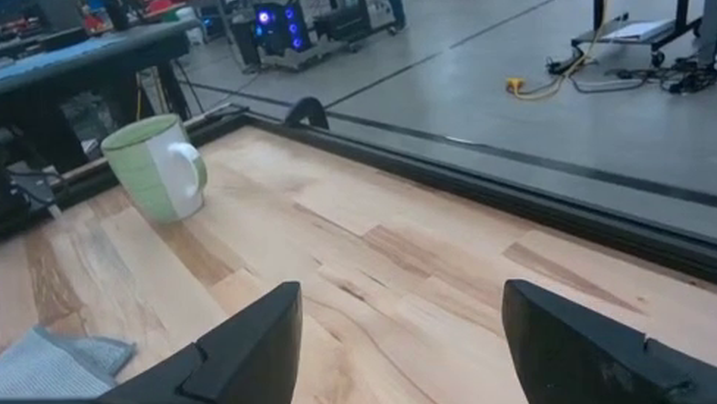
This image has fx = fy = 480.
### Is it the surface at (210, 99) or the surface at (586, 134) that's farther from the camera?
the surface at (210, 99)

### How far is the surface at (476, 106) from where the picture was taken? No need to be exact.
about 3.0 m

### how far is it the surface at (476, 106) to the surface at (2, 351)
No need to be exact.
about 2.8 m

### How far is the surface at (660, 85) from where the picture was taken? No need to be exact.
about 2.6 m

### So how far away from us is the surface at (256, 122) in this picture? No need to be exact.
about 0.8 m

